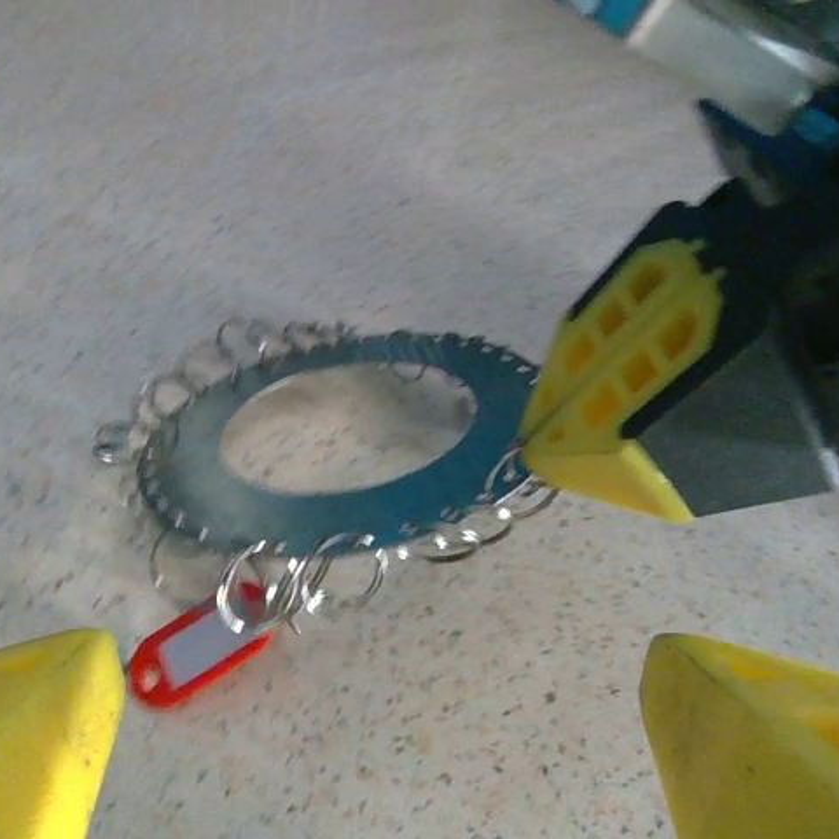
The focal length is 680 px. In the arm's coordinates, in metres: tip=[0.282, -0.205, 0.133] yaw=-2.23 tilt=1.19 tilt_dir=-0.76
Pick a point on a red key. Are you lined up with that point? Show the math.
Red key: pixel (200, 649)
Where the gripper would land if lowered straight down: (271, 827)
Offset right in the picture ≈ -0.026 m
Offset up in the picture ≈ 0.045 m
Picture right, in the arm's axes = (cos(yaw), sin(yaw)) = (cos(-2.23), sin(-2.23)) = (-0.612, -0.790)
Picture up, in the arm's axes = (-sin(yaw), cos(yaw)) = (0.790, -0.612)
Move = offset right · picture right + offset up · picture up = -0.026 · (-0.612, -0.790) + 0.045 · (0.790, -0.612) = (0.051, -0.007) m
Target = tip + move = (0.282, -0.205) + (0.051, -0.007) = (0.333, -0.212) m
Distance to move = √(0.051² + (-0.007)²) = 0.051 m
Lined up (within 0.02 m)? 0.051 ≥ 0.02, so no
